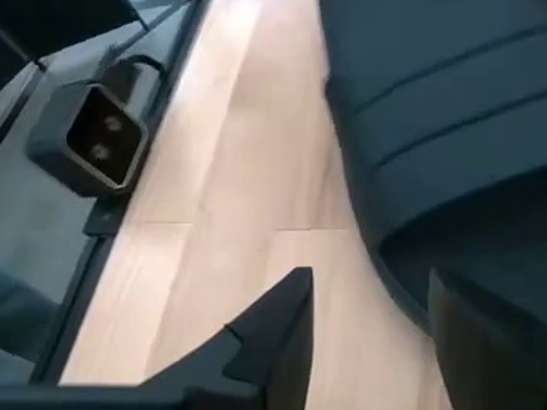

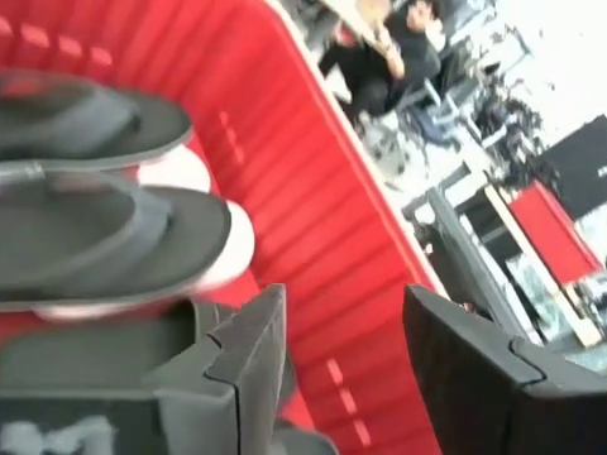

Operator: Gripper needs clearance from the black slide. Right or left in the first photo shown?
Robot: left
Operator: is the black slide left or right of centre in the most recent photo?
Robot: left
